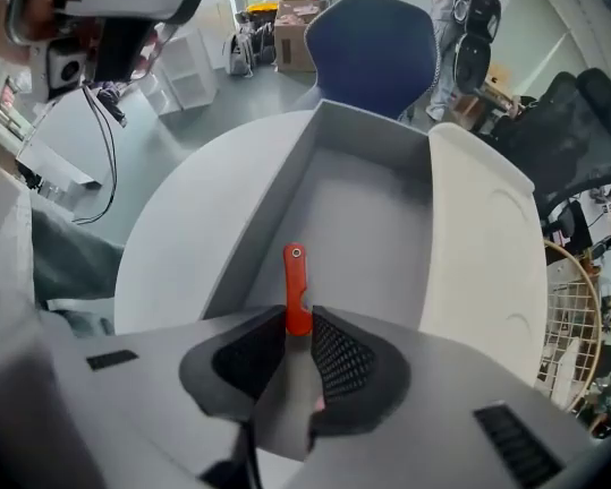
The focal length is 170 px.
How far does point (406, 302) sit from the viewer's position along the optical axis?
5.12 inches

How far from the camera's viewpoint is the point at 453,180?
91 mm

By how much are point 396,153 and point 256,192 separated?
144mm

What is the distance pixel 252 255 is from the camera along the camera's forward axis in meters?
0.111

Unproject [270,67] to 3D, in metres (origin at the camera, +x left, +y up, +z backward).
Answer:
(0.373, 1.874, -1.245)

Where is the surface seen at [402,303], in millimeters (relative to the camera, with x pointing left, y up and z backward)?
(-81, -51, -130)

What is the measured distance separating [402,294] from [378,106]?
2.286 ft

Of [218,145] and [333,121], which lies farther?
[218,145]

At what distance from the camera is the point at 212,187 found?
0.533 ft

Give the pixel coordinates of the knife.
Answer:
(296, 277)

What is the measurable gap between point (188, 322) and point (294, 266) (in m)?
0.109

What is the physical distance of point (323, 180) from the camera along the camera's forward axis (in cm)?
15.6

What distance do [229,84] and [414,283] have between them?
2.059 metres

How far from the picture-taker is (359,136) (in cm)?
14.0

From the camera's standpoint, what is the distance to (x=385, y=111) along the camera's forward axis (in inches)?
19.61

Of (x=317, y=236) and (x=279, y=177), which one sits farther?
(x=317, y=236)

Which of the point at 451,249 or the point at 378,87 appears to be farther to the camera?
the point at 378,87

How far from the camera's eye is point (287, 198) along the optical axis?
134 millimetres
